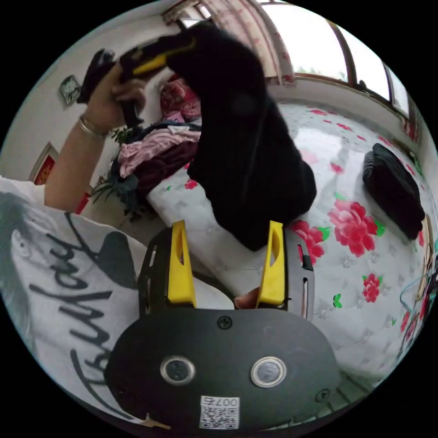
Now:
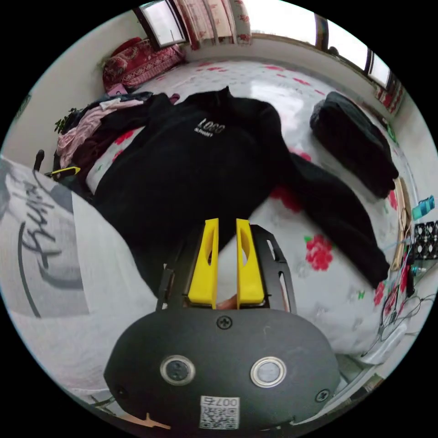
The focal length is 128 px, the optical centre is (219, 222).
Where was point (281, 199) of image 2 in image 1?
[348, 245]
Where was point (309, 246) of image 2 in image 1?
[365, 283]
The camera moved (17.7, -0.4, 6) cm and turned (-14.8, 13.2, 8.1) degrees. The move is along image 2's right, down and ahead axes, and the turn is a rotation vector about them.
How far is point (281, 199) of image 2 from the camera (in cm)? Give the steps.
Match in image 1: (348, 245)
Lens distortion: too large to triangulate
Estimated depth ≈ 30.9 cm
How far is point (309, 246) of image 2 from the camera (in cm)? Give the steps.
Match in image 1: (365, 283)
Lens distortion: too large to triangulate
Estimated depth ≈ 27.2 cm
